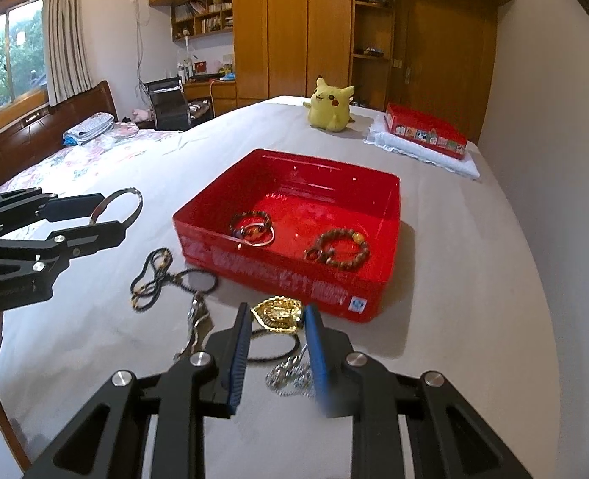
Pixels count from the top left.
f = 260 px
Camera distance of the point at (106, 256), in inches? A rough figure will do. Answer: I'd say 12 in.
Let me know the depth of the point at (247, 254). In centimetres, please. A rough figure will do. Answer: Around 26 cm.
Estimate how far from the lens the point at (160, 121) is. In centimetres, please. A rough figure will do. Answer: I'd estimate 217 cm.
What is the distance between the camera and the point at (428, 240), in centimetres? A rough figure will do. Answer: The depth is 37 cm.
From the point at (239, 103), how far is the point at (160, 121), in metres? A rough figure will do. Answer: I'd say 0.83 m.
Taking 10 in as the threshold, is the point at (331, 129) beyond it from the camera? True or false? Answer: True
